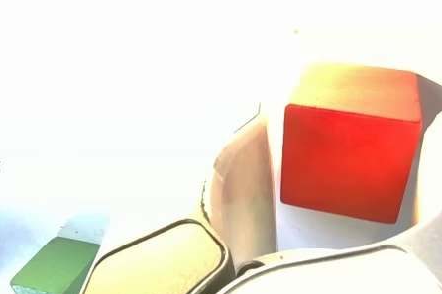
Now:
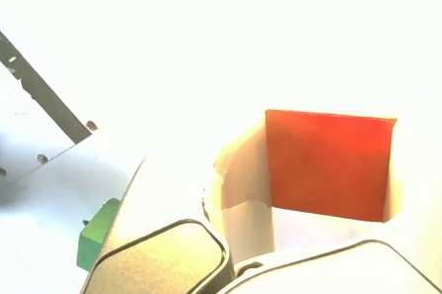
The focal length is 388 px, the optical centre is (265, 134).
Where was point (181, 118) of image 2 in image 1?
[48, 112]
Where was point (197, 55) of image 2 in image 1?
[14, 28]
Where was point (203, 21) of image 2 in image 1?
out of view
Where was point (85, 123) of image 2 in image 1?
out of view
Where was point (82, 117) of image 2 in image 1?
out of view
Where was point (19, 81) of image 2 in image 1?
out of view
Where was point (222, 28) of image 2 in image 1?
out of view
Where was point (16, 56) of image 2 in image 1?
out of view
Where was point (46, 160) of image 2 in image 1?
out of view
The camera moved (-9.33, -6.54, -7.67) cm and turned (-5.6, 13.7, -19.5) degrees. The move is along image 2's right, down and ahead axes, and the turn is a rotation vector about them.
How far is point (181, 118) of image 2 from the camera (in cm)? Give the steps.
In image 1: (48, 112)
Lens distortion: small
Without the rotation = (48, 112) rotated by (5.6, -13.7, 19.5) degrees = (-68, -38)
Parallax in x = -68 - 181 = -249 px
Pixels from centre = -68 - 265 = -333 px
Depth = (focal length * move right - pixels from centre * move ahead) / parallax = (388 * (-9.33) - (-333) * (-7.67)) / (-249) = (-3620.04 - 2554.11) / (-249) = -6174.15 / (-249) = 24.8 cm
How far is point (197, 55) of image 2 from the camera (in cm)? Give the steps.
In image 1: (14, 28)
Lens distortion: small
Without the rotation = (14, 28) rotated by (5.6, -13.7, 19.5) degrees = (-85, -159)
Parallax in x = -85 - 197 = -282 px
Pixels from centre = -85 - 265 = -350 px
Depth = (focal length * move right - pixels from centre * move ahead) / parallax = (388 * (-9.33) - (-350) * (-7.67)) / (-282) = (-3620.04 - 2684.5) / (-282) = -6304.54 / (-282) = 22.4 cm
